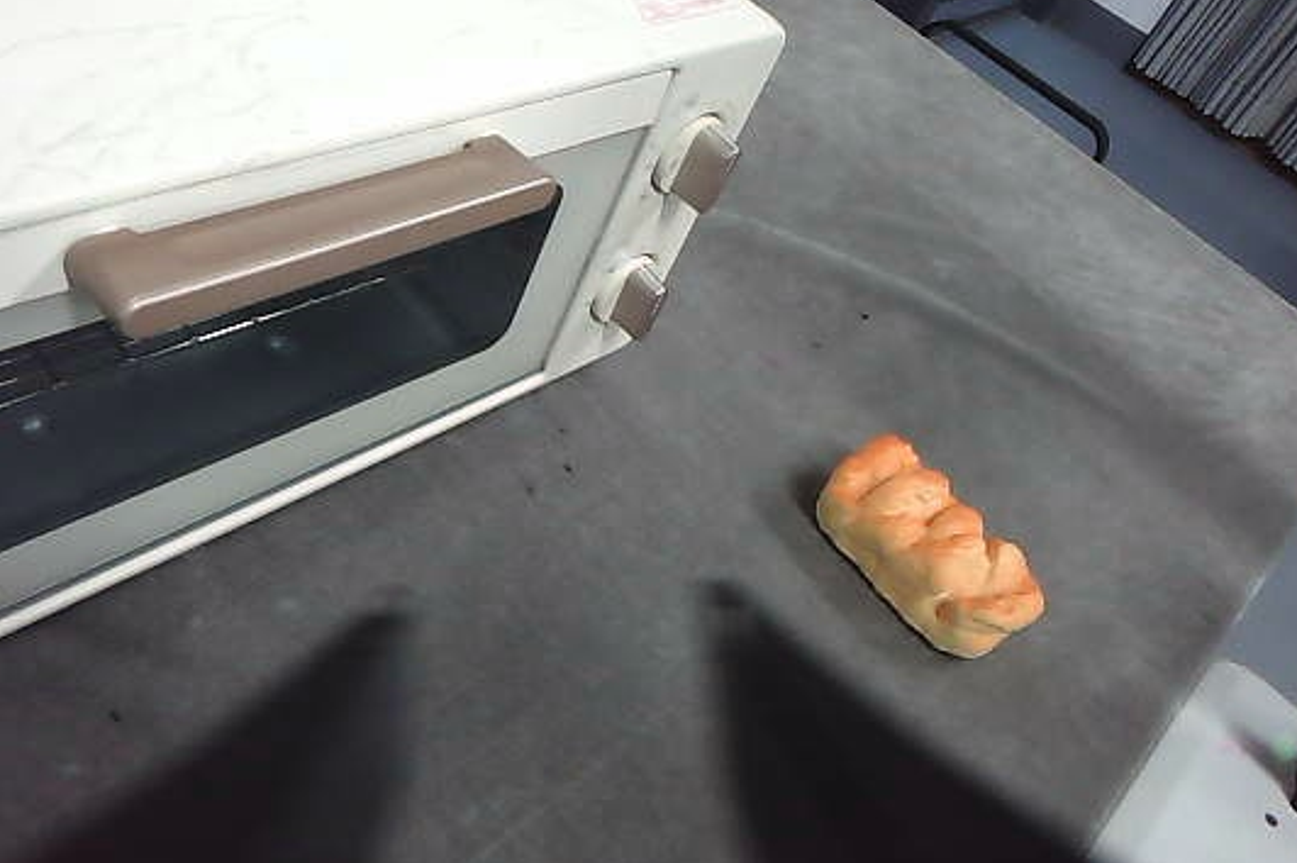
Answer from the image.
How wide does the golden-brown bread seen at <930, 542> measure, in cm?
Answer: From the image, the width of the golden-brown bread seen at <930, 542> is estimated at 6 cm.
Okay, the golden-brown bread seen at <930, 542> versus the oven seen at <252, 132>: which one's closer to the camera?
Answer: Between the oven seen at <252, 132> and the golden-brown bread seen at <930, 542>, the nearer to the camera turns out to be the oven.
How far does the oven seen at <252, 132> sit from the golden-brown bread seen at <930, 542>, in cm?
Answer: distance from the golden-brown bread seen at <930, 542> to the oven seen at <252, 132> is roughly 36 cm
